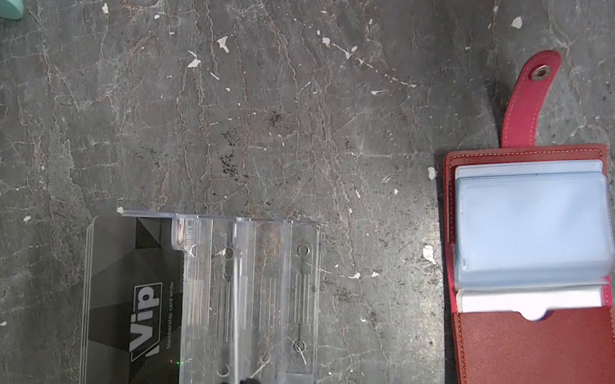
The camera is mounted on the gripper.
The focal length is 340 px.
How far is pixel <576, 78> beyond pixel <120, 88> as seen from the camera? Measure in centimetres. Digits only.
4.9
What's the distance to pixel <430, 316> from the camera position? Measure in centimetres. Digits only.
25.1
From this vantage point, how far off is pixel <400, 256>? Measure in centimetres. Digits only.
25.1
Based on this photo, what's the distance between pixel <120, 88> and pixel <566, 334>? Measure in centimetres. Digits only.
34.1
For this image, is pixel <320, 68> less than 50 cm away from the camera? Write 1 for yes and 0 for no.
1
